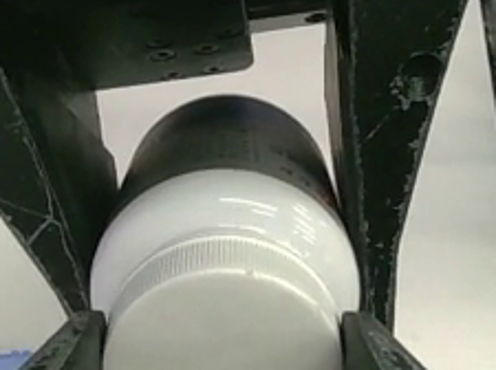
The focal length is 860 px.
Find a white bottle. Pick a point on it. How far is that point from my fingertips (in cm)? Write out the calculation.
Where the fingertips would meet: at (221, 329), depth ≈ 14.9 cm
White bottle: at (225, 276), depth ≈ 13.0 cm
Ahead = object depth - fingertip depth = 13.0 - 14.9 = -1.9 cm
Right of the fingertips ≈ 0.1 cm
Down from the fingertips ≈ -1.0 cm
Straight-line distance = √(ahead² + right² + down²) = √((-1.9)² + 0.1² + (-1.0)²) = 2.1 cm
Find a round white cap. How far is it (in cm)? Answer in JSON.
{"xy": [225, 329], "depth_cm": 13.3}
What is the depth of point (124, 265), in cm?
14.5
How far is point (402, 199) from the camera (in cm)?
16.0
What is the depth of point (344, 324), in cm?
13.7
